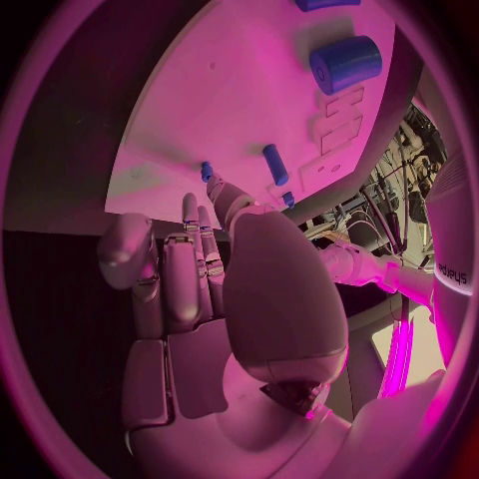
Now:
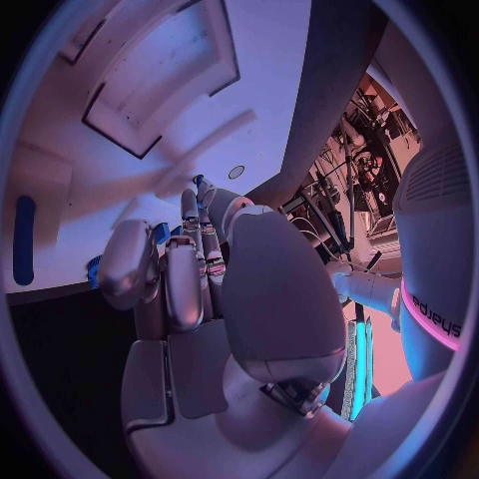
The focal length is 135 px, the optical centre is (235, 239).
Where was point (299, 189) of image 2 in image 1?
[362, 188]
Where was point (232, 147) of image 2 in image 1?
[339, 155]
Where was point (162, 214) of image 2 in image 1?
[292, 186]
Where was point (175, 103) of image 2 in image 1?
[337, 139]
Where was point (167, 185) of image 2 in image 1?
[307, 169]
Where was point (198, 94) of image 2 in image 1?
[344, 138]
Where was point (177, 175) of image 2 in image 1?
[314, 165]
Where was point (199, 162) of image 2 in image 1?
[325, 161]
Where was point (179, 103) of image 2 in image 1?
[338, 140]
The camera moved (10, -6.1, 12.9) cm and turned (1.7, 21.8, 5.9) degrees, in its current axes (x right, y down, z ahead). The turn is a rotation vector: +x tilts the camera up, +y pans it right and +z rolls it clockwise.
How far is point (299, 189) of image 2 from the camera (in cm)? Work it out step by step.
Match in image 1: (362, 188)
Lens distortion: too large to triangulate
Depth by eye ≈ 56.5 cm
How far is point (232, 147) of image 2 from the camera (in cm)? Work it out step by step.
Match in image 1: (339, 155)
Lens distortion: too large to triangulate
Depth by eye ≈ 12.1 cm
